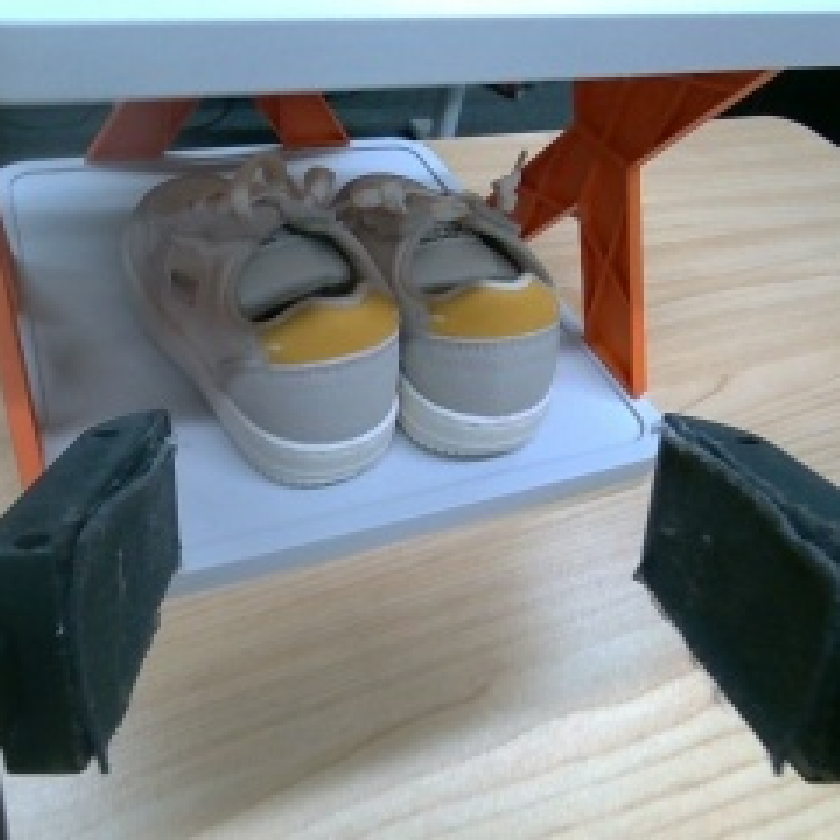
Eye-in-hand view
- the sneaker at x=264, y=299 grip opening: 8 centimeters
